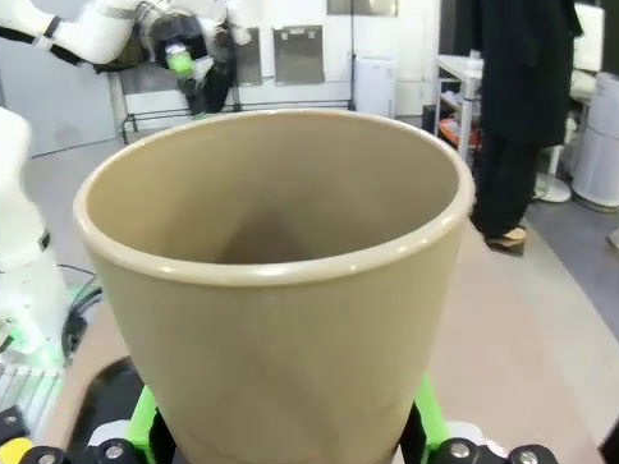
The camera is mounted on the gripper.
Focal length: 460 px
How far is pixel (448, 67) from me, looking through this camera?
Looks like 302.6 cm.
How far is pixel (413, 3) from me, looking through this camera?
Looks like 362.7 cm.
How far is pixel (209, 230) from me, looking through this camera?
Looks like 12.5 cm.
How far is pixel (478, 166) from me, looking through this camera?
Looks like 232.2 cm.
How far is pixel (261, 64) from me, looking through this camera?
Looks like 380.4 cm.
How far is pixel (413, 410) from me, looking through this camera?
Looks like 11.8 cm.
